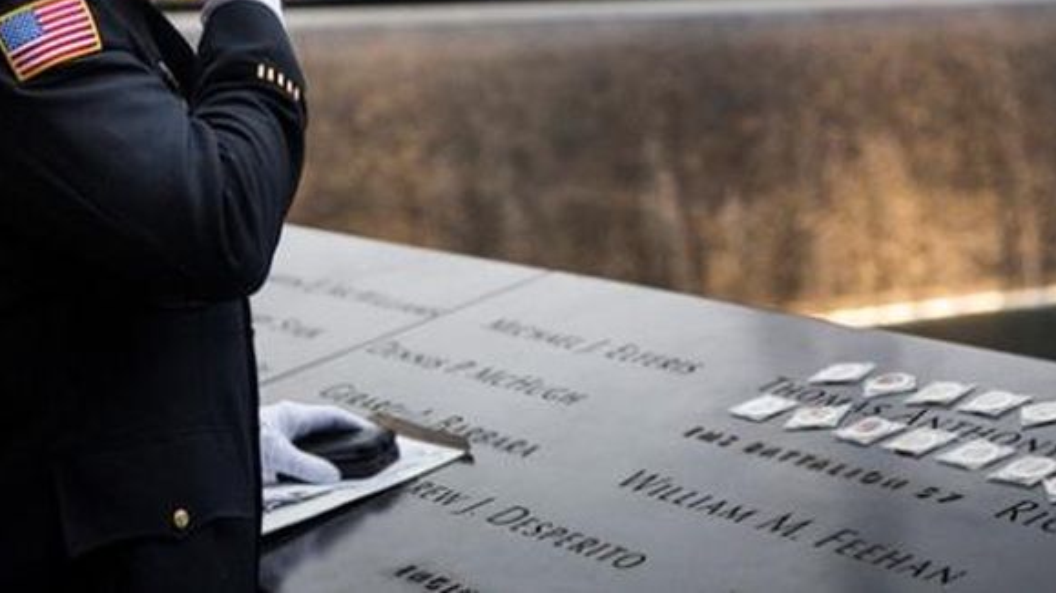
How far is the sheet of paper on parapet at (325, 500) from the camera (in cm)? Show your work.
Edges: (261, 526), (468, 443)
Physical size ≈ 37.5 cm
Size in the image = √((468 − 261)² + (526 − 443)²) = 223 px
Focal length ≈ 1690 px
Depth = focal length × physical size / size in the image = 1690 × 37.5 / 223 = 284.2 cm
